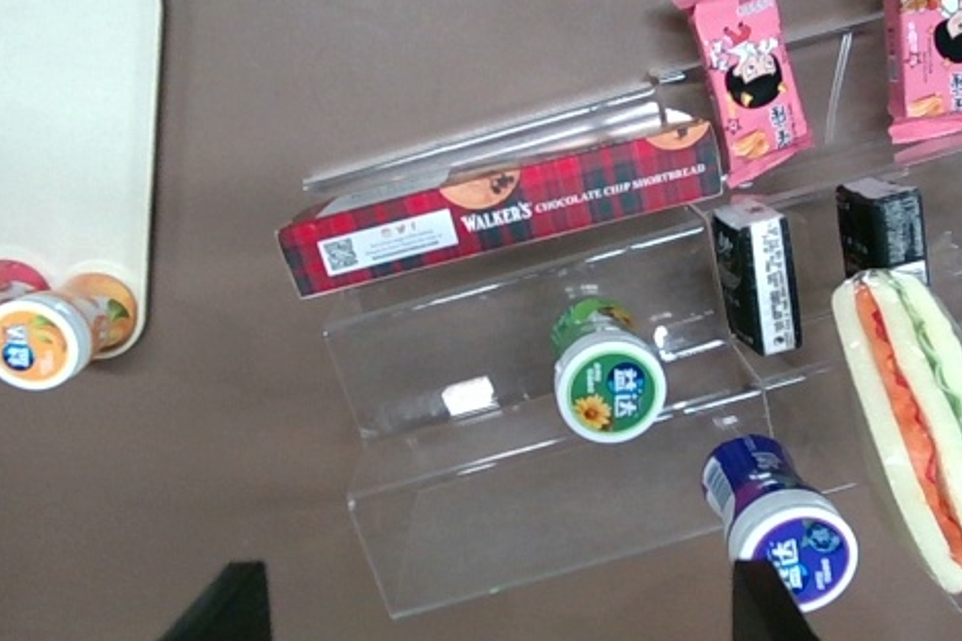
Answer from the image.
What's the along-axis gap between the gripper tips and the sandwich at (934, 429)? Measure in cm. Format: JSON
Answer:
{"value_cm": 19.9}
What's the along-axis gap between the gripper tips and the red tartan biscuit box at (498, 214)? Measure in cm. Format: JSON
Answer:
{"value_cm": 27.6}
In image space from the wrist cam, does the gripper go up or down toward the red tartan biscuit box at (498, 214)? Format: JSON
Answer:
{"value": "up"}
